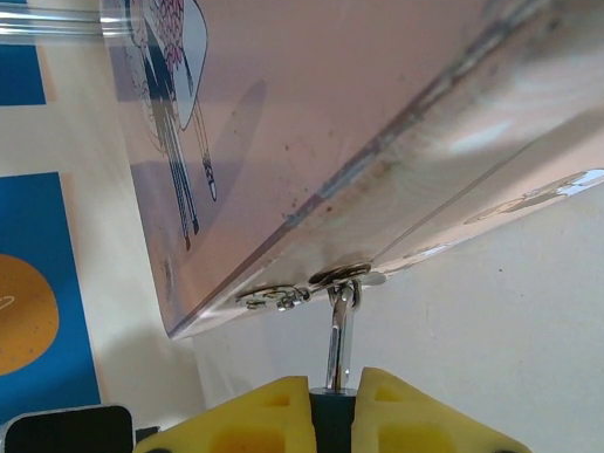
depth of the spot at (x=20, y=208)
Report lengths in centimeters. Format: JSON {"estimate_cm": 66.9}
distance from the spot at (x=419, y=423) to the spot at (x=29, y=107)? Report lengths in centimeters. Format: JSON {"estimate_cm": 79.2}
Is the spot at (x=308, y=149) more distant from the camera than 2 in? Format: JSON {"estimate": true}
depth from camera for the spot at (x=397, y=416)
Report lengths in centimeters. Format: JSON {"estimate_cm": 7.3}
